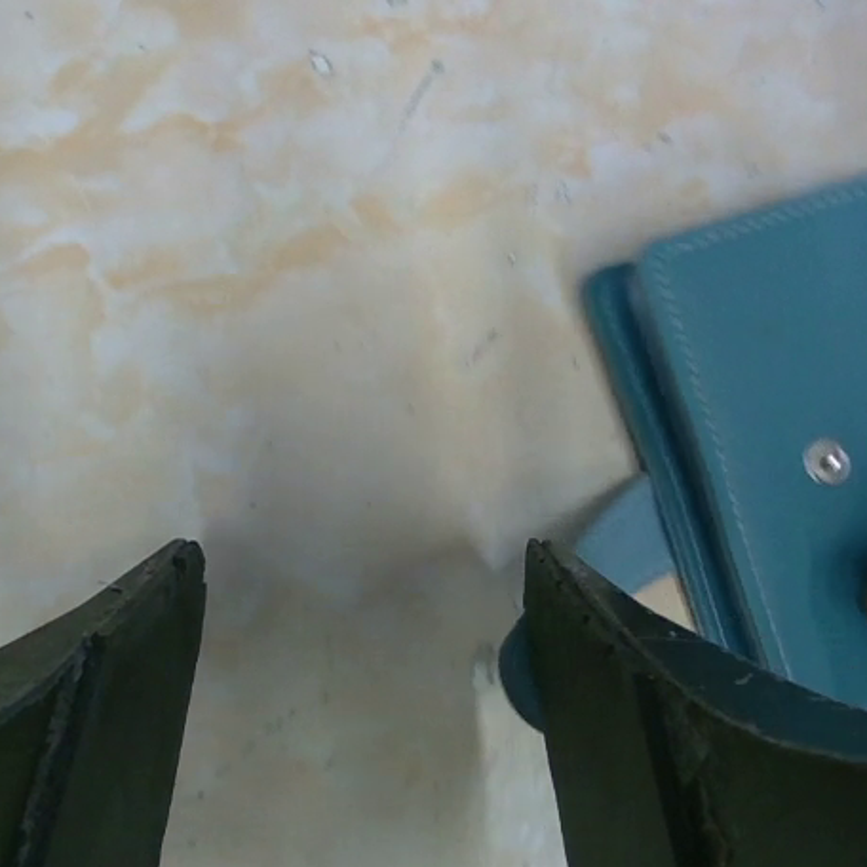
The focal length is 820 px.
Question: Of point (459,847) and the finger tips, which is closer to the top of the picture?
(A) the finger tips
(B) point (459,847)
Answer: (A) the finger tips

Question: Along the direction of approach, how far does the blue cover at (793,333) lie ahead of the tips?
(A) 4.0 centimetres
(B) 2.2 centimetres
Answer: (A) 4.0 centimetres

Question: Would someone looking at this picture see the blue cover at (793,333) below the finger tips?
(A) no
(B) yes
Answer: (A) no

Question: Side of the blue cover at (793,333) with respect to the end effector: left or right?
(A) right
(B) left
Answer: (A) right

